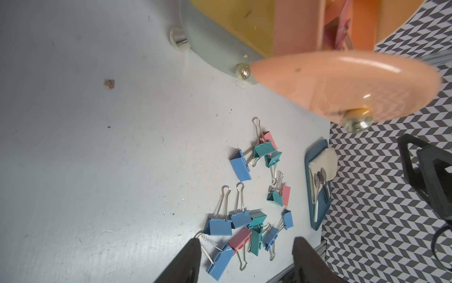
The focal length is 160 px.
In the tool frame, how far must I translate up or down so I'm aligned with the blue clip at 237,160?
Down by 6 cm
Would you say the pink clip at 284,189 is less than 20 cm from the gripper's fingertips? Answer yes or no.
No
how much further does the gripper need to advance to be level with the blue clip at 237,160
Roughly 20 cm
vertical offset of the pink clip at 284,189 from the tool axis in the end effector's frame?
Down by 20 cm
